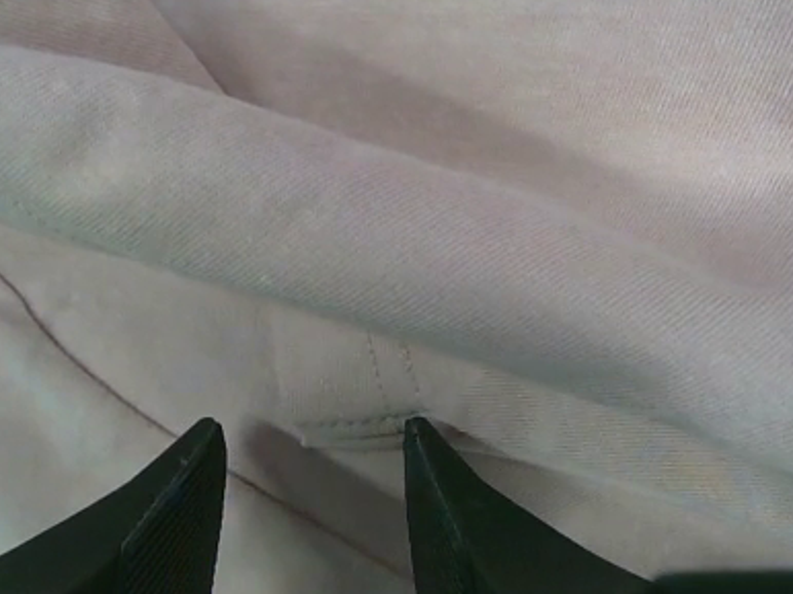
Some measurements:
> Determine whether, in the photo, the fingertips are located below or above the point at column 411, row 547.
In the photo, the fingertips are above the point at column 411, row 547.
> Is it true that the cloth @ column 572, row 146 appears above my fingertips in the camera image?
Yes.
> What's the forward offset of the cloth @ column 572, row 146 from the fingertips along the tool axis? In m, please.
0.03 metres more.
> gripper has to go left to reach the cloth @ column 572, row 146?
No
